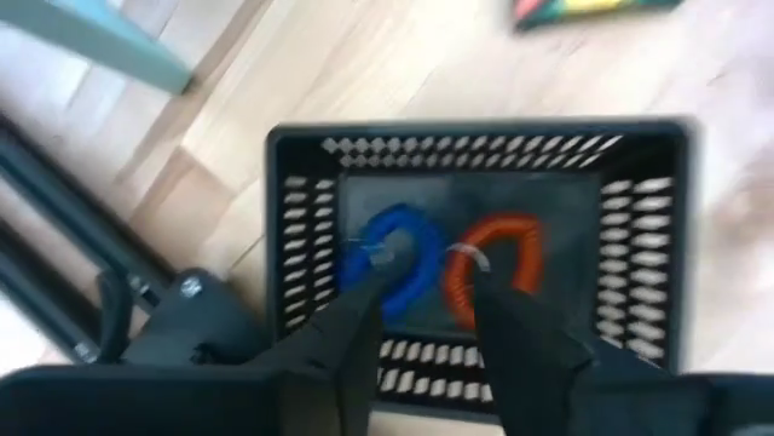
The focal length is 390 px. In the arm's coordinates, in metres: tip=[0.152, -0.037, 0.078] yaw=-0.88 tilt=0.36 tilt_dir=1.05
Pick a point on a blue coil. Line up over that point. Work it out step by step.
Blue coil: at (399, 217)
Going straight down, the gripper lands at: (435, 257)
Offset right in the picture ~ -0.018 m
Offset up in the picture ~ 0.021 m
Picture right, in the arm's axes = (cos(yaw), sin(yaw)) = (cos(-0.88), sin(-0.88)) = (0.637, -0.771)
Picture up, in the arm's axes = (-sin(yaw), cos(yaw)) = (0.771, 0.637)
Move = offset right * picture right + offset up * picture up = -0.018 * (0.637, -0.771) + 0.021 * (0.771, 0.637) = (0.005, 0.027) m
Target = tip + move = (0.152, -0.037) + (0.005, 0.027) = (0.157, -0.010) m
Length of the move = sqrt(0.005**2 + 0.027**2) = 0.027 m
Lined up to begin with (within 0.02 m)? 0.027 >= 0.02, so no
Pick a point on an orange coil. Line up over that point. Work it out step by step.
Orange coil: at (517, 225)
Going straight down, the gripper lands at: (435, 257)
Offset right in the picture ~ 0.040 m
Offset up in the picture ~ 0.017 m
Picture right, in the arm's axes = (cos(yaw), sin(yaw)) = (cos(-0.88), sin(-0.88)) = (0.637, -0.771)
Picture up, in the arm's axes = (-sin(yaw), cos(yaw)) = (0.771, 0.637)
Move = offset right * picture right + offset up * picture up = 0.040 * (0.637, -0.771) + 0.017 * (0.771, 0.637) = (0.039, -0.020) m
Target = tip + move = (0.152, -0.037) + (0.039, -0.020) = (0.191, -0.057) m
Length of the move = sqrt(0.039**2 + (-0.020)**2) = 0.044 m
Lined up to begin with (within 0.02 m)? 0.044 >= 0.02, so no
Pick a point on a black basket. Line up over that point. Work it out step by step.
Black basket: at (593, 175)
Going straight down, the gripper lands at: (435, 257)
Offset right in the picture ~ 0.077 m
Offset up in the picture ~ 0.041 m
Picture right, in the arm's axes = (cos(yaw), sin(yaw)) = (cos(-0.88), sin(-0.88)) = (0.637, -0.771)
Picture up, in the arm's axes = (-sin(yaw), cos(yaw)) = (0.771, 0.637)
Move = offset right * picture right + offset up * picture up = 0.077 * (0.637, -0.771) + 0.041 * (0.771, 0.637) = (0.081, -0.033) m
Target = tip + move = (0.152, -0.037) + (0.081, -0.033) = (0.233, -0.070) m
Length of the move = sqrt(0.081**2 + (-0.033)**2) = 0.087 m
Lined up to begin with (within 0.02 m)? 0.087 >= 0.02, so no
